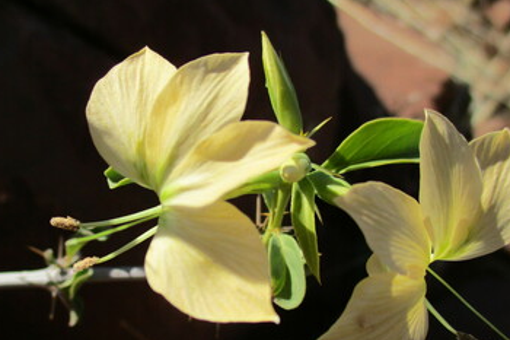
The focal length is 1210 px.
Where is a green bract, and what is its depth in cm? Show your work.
Location: (378, 145)
Edges: (322, 165), (420, 132)
Size in the image = √((420 - 322)² + (165 - 132)²) = 103 px
Actual size ≈ 1.5 cm
Depth = focal length · actual size / size in the image = 1210 · 1.5 / 103 = 17.6 cm
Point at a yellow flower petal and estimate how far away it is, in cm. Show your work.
Location: (448, 186)
Edges: (440, 114), (453, 253)
Size in the image = √((453 - 440)² + (253 - 114)²) = 140 px
Actual size ≈ 2.0 cm
Depth = focal length · actual size / size in the image = 1210 · 2.0 / 140 = 17.3 cm
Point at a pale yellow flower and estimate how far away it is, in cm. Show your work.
Location: (194, 177)
Edges: (153, 51), (235, 320)
Size in the image = √((235 - 153)² + (320 - 51)²) = 281 px
Actual size ≈ 3.9 cm
Depth = focal length · actual size / size in the image = 1210 · 3.9 / 281 = 16.8 cm
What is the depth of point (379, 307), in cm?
16.7
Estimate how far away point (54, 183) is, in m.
0.276
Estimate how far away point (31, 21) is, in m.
0.277
